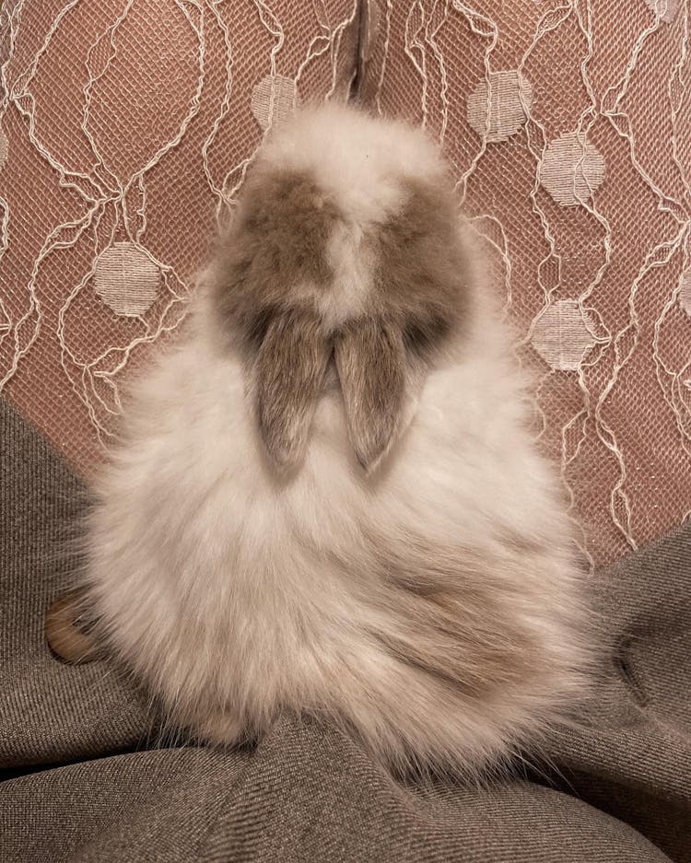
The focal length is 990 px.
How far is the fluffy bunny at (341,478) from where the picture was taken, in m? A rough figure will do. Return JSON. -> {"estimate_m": 0.33}
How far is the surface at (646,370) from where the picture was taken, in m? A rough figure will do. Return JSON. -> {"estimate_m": 0.41}
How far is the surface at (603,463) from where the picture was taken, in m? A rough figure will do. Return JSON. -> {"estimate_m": 0.41}
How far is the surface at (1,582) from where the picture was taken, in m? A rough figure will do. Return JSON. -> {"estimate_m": 0.39}
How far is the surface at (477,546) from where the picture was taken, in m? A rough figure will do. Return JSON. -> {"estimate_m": 0.34}
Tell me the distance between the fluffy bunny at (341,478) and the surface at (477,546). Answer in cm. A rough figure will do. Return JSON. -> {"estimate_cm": 5}
